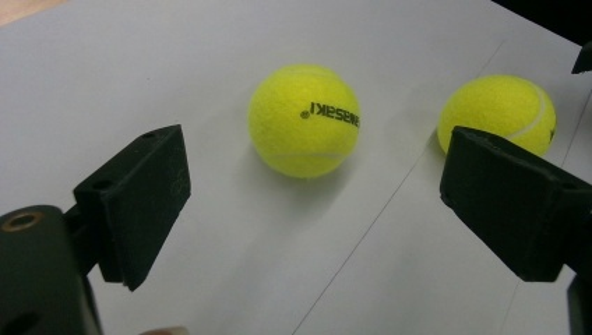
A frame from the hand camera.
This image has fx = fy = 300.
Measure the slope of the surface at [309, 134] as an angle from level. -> About 47°.
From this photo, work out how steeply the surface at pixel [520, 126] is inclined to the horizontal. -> About 40°.
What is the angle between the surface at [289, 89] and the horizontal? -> About 21°.
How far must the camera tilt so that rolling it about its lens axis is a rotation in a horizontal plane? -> About 31°.
